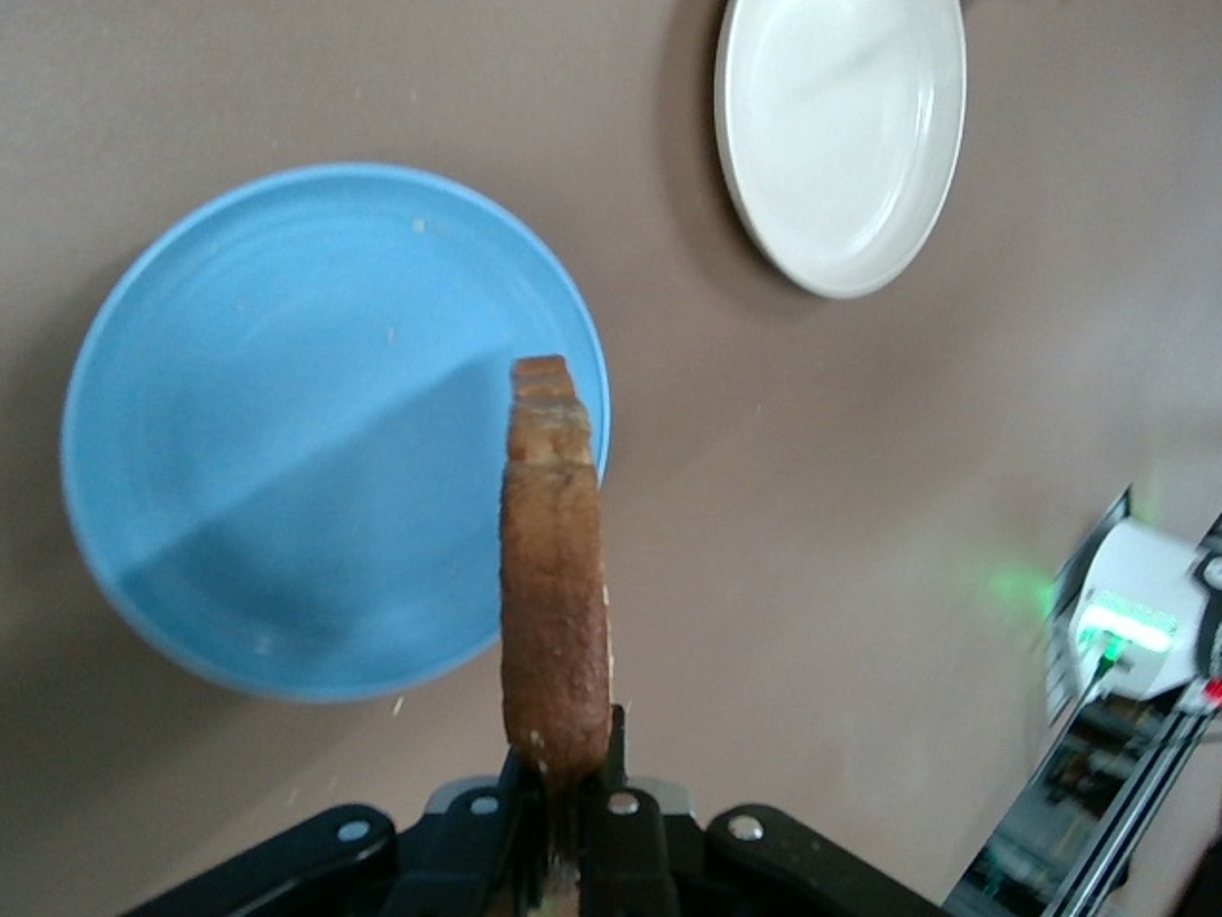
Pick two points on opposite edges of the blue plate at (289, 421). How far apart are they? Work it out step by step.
Physical span ≈ 19.6 cm
Edge pixels: (176, 662), (478, 195)
Apparent span = sqrt((478 - 176)^2 + (662 - 195)^2) = 556 px
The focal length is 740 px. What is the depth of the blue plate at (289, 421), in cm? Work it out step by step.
Depth = focal length * physical span / apparent span = 740 * 19.6 / 556 = 26.1 cm
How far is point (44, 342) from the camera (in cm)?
22.8
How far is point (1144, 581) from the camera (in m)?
0.78
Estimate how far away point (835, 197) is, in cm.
42.2
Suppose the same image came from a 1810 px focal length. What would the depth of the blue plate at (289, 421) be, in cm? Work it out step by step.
Depth = focal length * physical span / apparent span = 1810 * 19.6 / 556 = 63.8 cm
